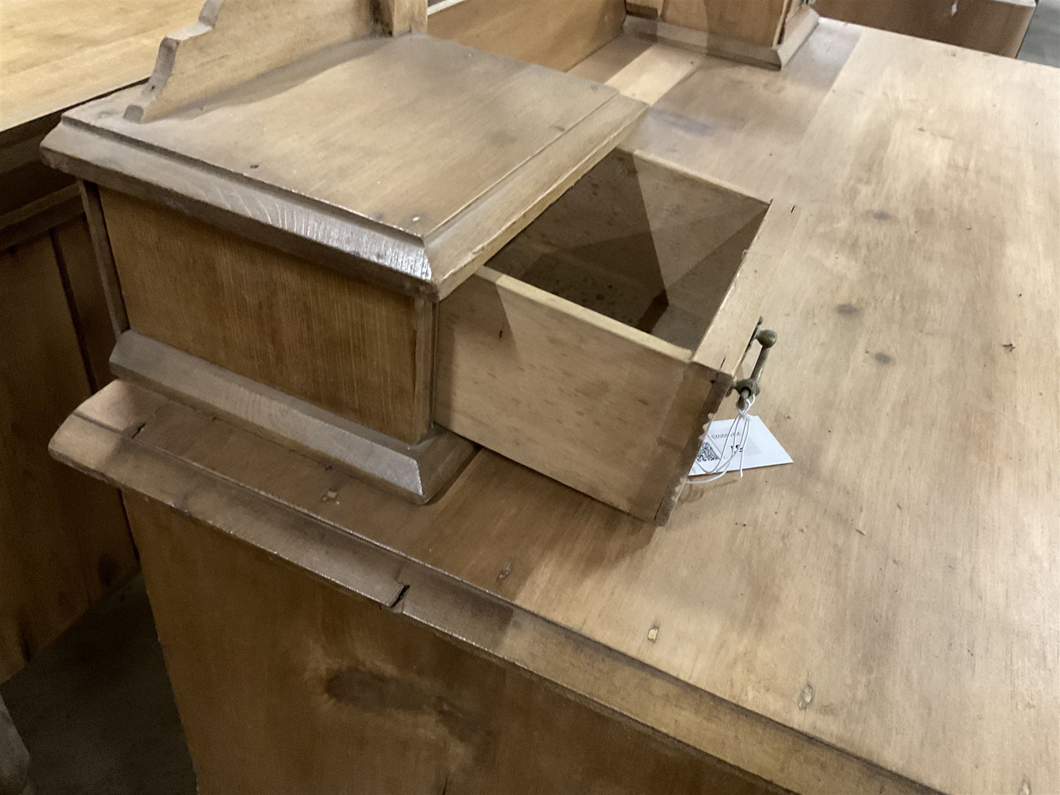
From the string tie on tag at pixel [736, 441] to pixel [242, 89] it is 15.5 inches.
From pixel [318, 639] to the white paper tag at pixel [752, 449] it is 12.9 inches.
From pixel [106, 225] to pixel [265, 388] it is 5.5 inches.
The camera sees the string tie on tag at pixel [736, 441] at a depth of 30.4 inches.
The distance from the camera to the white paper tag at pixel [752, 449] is 30.4 inches.
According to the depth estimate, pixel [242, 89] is 27.5 inches from the camera.
